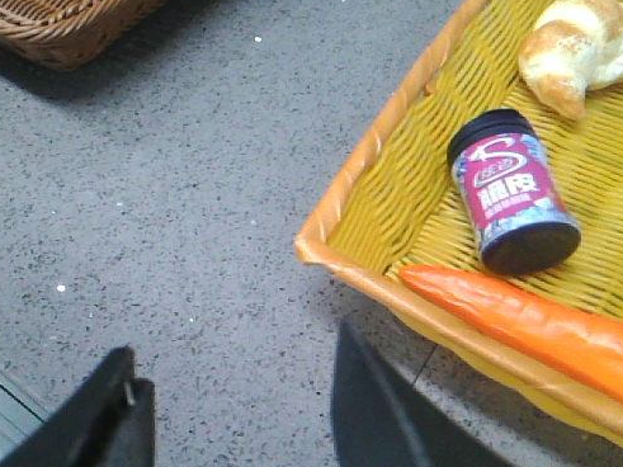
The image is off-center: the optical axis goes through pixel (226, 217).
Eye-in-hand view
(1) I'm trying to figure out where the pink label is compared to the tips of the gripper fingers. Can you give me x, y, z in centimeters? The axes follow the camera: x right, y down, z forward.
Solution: [13.8, -4.4, 19.5]
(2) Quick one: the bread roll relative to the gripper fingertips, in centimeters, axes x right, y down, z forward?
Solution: [21.3, -13.7, 26.7]
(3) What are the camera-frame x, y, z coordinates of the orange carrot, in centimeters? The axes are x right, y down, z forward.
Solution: [13.5, 4.9, 28.7]
